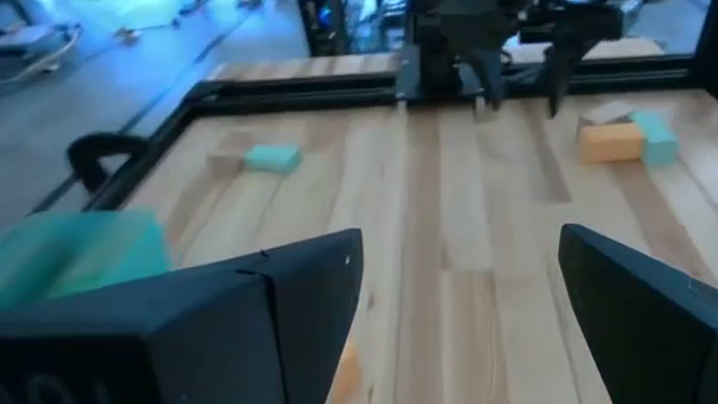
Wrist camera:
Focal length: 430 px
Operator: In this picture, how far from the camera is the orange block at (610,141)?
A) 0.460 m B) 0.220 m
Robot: A) 0.460 m
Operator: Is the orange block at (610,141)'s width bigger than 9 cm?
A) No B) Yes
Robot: A) No
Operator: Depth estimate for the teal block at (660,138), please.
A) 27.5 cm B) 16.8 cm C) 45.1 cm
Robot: C) 45.1 cm
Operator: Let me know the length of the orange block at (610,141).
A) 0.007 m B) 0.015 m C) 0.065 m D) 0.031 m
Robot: C) 0.065 m
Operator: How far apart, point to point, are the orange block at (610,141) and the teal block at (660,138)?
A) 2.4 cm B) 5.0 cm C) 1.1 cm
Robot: B) 5.0 cm
